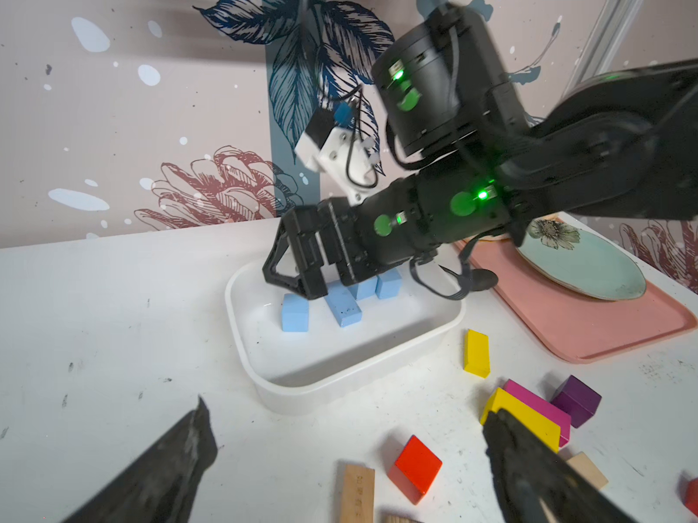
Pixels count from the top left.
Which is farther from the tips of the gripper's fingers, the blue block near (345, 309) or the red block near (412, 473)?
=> The blue block.
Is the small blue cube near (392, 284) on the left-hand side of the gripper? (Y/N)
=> N.
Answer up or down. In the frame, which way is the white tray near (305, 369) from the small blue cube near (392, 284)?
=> Down.
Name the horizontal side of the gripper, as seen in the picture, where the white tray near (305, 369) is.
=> Left.
